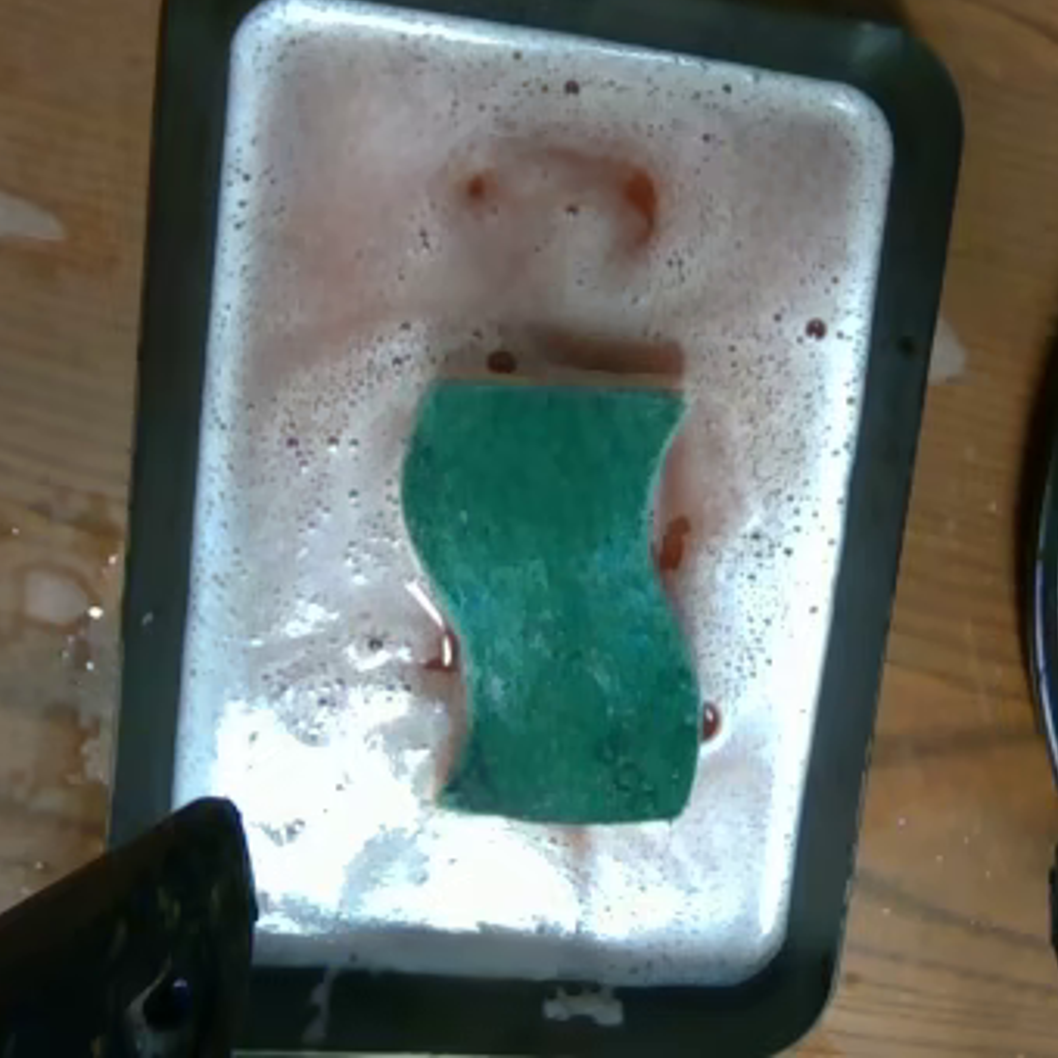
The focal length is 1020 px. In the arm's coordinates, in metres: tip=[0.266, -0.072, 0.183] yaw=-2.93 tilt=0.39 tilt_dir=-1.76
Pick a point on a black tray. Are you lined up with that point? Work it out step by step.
Black tray: pixel (393, 1012)
Where the gripper would land: (550, 570)
Gap right in the image ≈ -0.042 m
Gap up in the image ≈ -0.123 m
Image right, in the arm's axes = (cos(yaw), sin(yaw)) = (cos(-2.93), sin(-2.93)) = (-0.978, -0.210)
Image up, in the arm's axes = (-sin(yaw), cos(yaw)) = (0.210, -0.978)
Move = gap right × image right + gap up × image up = -0.042 × (-0.978, -0.210) + (-0.123) × (0.210, -0.978) = (0.015, 0.129) m
New position = tip + move = (0.266, -0.072) + (0.015, 0.129) = (0.281, 0.057) m
Length of the move = √(0.015² + 0.129²) = 0.130 m
Lined up (within 0.02 m)? 0.130 ≥ 0.02, so no
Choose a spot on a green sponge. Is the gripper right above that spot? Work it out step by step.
Green sponge: pixel (533, 455)
Where the gripper would land: (550, 570)
Gap right in the image ≈ -0.004 m
Gap up in the image ≈ 0.028 m
Image right, in the arm's axes = (cos(yaw), sin(yaw)) = (cos(-2.93), sin(-2.93)) = (-0.978, -0.210)
Image up, in the arm's axes = (-sin(yaw), cos(yaw)) = (0.210, -0.978)
Move = gap right × image right + gap up × image up = -0.004 × (-0.978, -0.210) + 0.028 × (0.210, -0.978) = (0.010, -0.027) m
New position = tip + move = (0.266, -0.072) + (0.010, -0.027) = (0.276, -0.099) m
Length of the move = √(0.010² + (-0.027)²) = 0.029 m
Lined up (within 0.02 m)? 0.029 ≥ 0.02, so no
